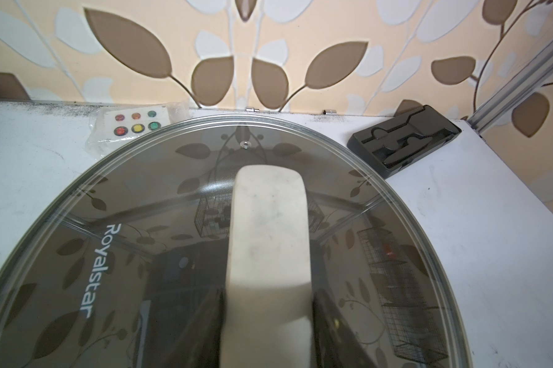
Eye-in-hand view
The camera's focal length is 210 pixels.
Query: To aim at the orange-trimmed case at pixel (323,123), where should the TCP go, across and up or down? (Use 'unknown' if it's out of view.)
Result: unknown
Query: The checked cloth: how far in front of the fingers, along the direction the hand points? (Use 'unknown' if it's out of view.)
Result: unknown
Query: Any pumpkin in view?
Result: No
